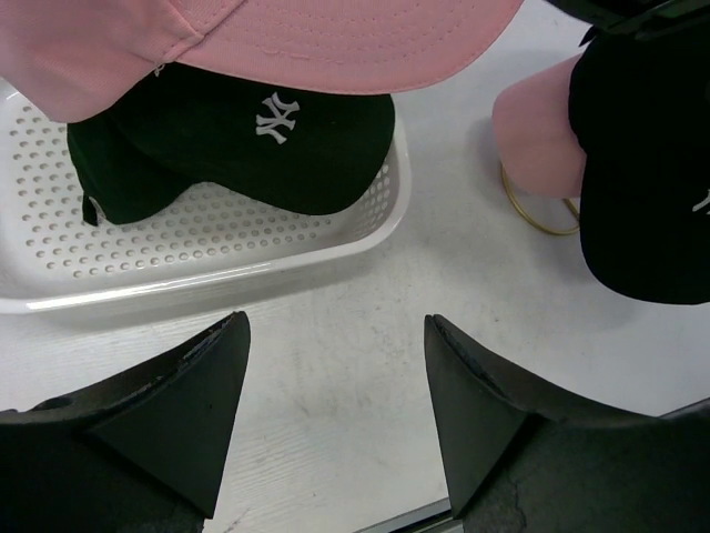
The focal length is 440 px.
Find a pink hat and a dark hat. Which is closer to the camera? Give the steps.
Pink hat: at (544, 158), depth ≈ 41.2 cm
Dark hat: at (304, 152), depth ≈ 33.8 cm
Depths: 33.8 < 41.2
Answer: dark hat
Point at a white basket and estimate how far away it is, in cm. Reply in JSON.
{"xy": [215, 235], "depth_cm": 39.5}
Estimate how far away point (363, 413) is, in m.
0.408
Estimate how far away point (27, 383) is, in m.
0.334
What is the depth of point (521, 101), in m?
0.408
